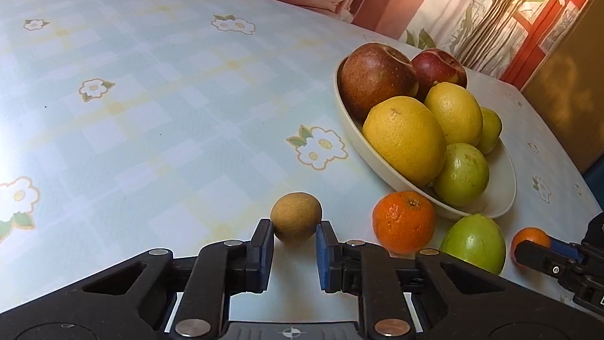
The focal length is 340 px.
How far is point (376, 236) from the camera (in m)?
0.194
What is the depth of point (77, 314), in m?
0.055
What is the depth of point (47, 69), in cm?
18.4
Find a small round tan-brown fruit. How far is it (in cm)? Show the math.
Position in the image: (296, 216)
Edges: (296, 192), (296, 244)
Size in pixels = 244 - 192 = 52 px
Actual size: about 2.4 cm
Depth = focal length * actual size / size in pixels = 340 * 2.4 / 52 = 15.7 cm
